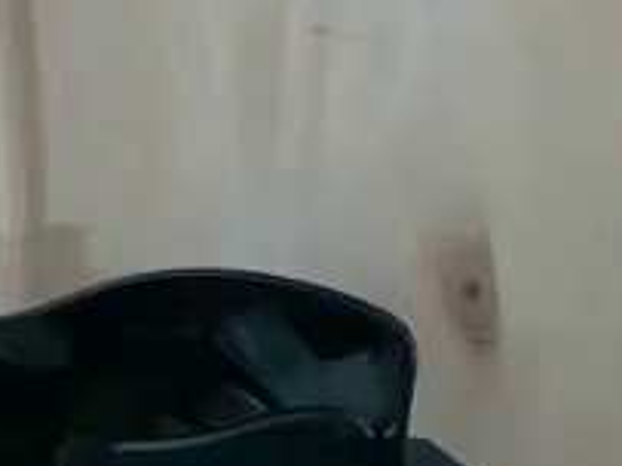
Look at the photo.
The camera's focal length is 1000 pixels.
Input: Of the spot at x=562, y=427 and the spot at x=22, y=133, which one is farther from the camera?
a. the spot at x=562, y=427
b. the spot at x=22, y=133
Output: b
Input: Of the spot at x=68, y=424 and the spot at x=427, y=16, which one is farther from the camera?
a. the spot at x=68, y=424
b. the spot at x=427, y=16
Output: b
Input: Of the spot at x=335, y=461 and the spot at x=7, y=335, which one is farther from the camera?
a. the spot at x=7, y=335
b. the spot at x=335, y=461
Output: a
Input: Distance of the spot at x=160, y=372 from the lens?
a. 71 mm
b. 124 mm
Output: b
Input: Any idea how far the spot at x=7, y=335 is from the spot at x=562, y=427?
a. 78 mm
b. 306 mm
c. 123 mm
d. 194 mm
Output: a
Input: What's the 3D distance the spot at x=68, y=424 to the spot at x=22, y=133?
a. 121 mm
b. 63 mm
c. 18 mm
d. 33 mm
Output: b
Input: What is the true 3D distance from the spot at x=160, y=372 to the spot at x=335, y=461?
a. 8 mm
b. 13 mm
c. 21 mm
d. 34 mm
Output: d
